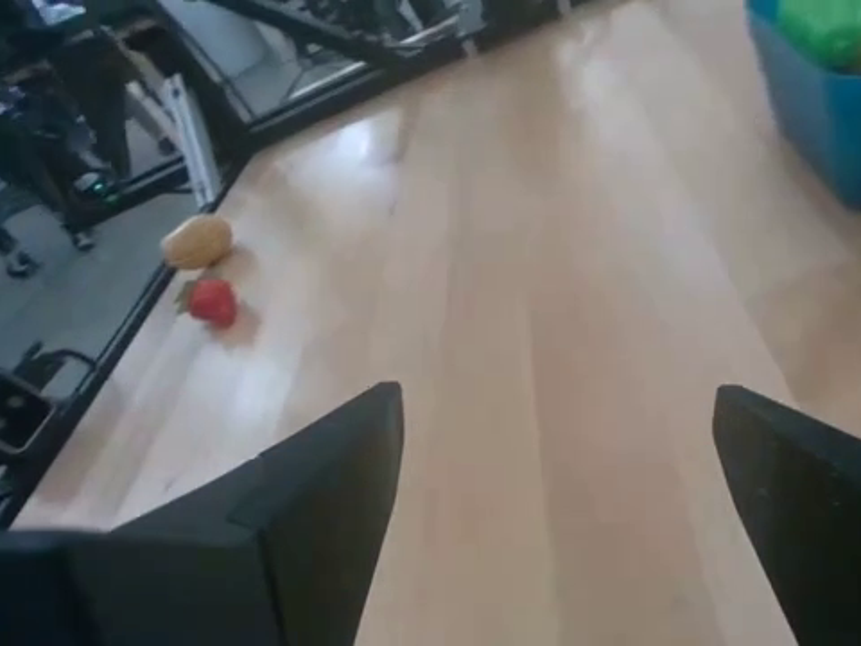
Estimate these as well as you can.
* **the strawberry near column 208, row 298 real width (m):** 0.040
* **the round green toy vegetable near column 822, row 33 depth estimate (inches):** 10.2
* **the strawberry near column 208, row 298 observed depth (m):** 0.402
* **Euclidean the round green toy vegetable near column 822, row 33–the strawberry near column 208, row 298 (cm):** 39.4
